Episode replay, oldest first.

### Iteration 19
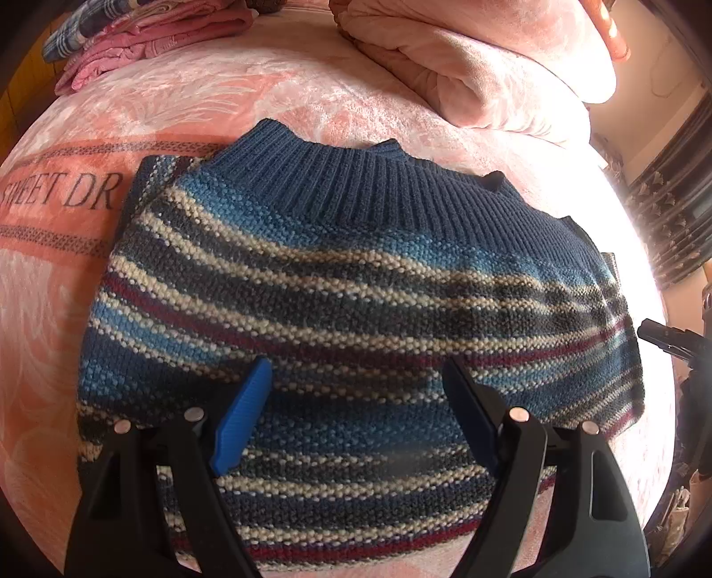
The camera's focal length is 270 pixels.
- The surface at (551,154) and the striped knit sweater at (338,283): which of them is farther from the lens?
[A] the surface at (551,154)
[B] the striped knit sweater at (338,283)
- [A]

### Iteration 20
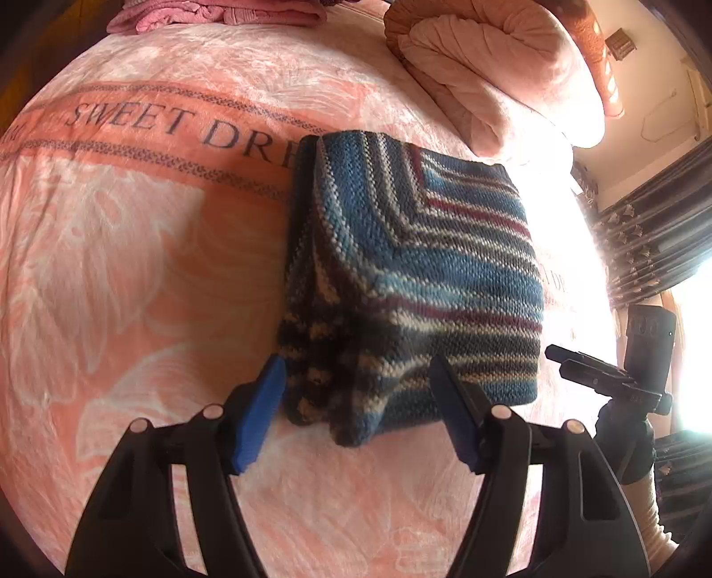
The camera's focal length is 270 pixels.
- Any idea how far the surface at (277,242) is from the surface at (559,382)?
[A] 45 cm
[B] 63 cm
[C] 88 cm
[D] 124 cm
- [A]
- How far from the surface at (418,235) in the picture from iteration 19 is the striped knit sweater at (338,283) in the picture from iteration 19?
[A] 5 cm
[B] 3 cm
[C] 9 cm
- [A]
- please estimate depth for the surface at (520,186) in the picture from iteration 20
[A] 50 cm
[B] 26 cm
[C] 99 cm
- [A]
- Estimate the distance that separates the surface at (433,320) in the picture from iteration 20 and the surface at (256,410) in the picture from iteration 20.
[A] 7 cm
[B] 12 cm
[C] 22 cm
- [B]
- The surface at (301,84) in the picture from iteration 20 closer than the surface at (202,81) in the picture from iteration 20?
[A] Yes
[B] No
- [B]
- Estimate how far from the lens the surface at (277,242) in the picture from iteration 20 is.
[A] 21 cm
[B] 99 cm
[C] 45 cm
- [A]
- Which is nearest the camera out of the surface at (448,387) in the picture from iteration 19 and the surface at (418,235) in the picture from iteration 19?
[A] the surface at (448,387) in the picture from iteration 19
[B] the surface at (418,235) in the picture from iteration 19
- [A]
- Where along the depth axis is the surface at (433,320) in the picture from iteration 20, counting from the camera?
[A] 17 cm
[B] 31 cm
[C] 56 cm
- [A]
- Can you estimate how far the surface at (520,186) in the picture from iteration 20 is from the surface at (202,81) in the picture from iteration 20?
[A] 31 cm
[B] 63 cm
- [B]
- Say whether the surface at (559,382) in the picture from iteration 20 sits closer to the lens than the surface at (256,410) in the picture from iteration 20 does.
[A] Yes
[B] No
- [B]
